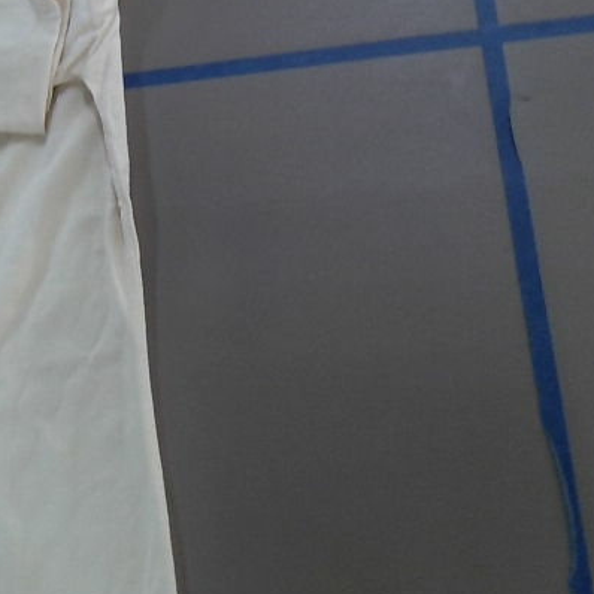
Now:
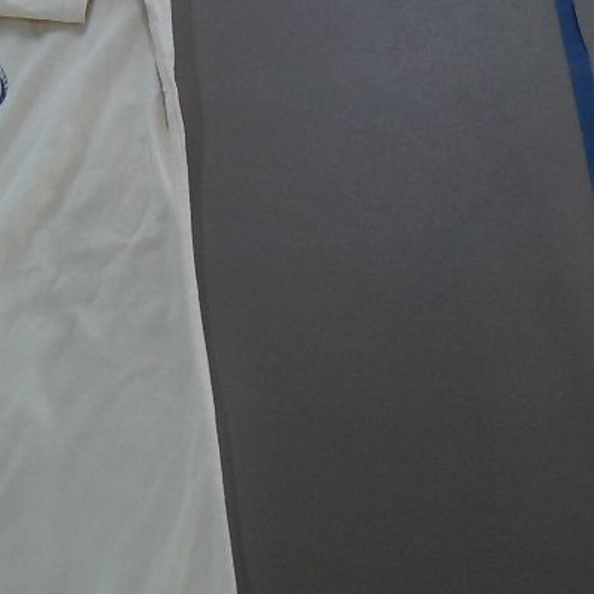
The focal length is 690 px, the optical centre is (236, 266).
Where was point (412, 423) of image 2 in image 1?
[349, 536]
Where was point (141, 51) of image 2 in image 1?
[99, 160]
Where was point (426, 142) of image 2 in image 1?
[366, 256]
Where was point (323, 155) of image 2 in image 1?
[270, 269]
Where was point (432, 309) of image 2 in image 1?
[369, 424]
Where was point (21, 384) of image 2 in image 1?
out of view
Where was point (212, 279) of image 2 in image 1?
[166, 393]
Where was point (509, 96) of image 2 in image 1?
[446, 210]
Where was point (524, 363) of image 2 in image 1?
[453, 478]
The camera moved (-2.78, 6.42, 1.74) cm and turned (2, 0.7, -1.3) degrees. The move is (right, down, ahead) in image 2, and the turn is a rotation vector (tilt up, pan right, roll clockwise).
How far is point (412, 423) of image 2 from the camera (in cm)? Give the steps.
Match in image 1: (349, 536)
Lens distortion: small
Corrected for the turn = (349, 536) rotated by (-2, -0.7, 1.3) degrees = (335, 566)
Shift in y = 566 - 423 = 143 px
Pixels from centre = 566 - 266 = 300 px
Depth = (focal length * move down - pixels from centre * move ahead) / shift = (690 * 6.42 - 300 * 1.74) / 143 = (4429.8 - 522) / 143 = 3907.8 / 143 = 27.3 cm
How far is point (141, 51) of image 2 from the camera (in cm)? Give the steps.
Match in image 1: (99, 160)
Lens distortion: small
Corrected for the turn = (99, 160) rotated by (-2, -0.7, 1.3) degrees = (93, 181)
Shift in y = 181 - 51 = 130 px
Pixels from centre = 181 - 266 = -85 px
Depth = (focal length * move down - pixels from centre * move ahead) / shift = (690 * 6.42 - (-85) * 1.74) / 130 = (4429.8 - (-147.9)) / 130 = 4577.7 / 130 = 35.2 cm
